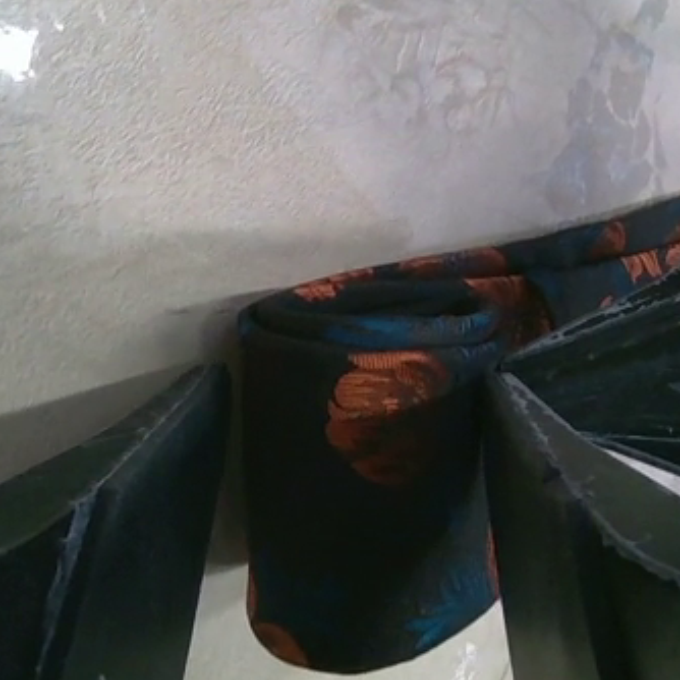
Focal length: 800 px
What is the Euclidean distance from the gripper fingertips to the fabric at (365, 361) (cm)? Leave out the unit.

1.1

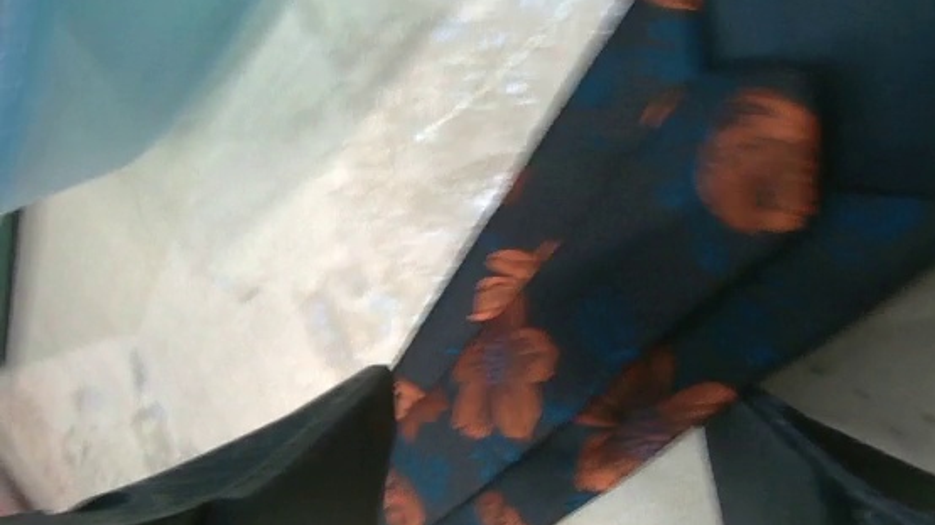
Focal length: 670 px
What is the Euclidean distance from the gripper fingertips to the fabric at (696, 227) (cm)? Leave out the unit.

5.3

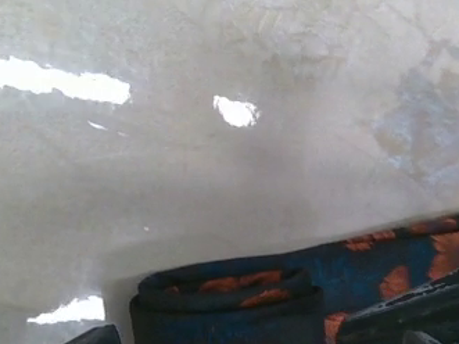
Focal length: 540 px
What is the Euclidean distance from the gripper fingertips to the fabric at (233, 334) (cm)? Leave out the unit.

4.4

